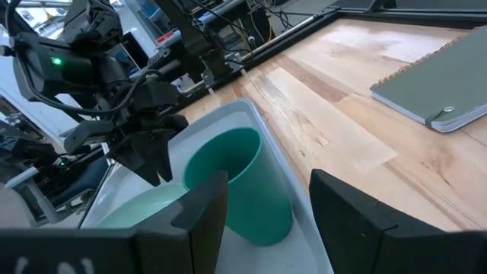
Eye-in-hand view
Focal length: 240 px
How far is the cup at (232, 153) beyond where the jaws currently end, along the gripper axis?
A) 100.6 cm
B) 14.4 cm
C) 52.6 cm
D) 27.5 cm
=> B)
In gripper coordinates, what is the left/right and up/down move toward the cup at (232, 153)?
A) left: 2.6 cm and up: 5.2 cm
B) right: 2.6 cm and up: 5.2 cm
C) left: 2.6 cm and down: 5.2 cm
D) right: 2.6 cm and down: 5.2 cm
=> C)
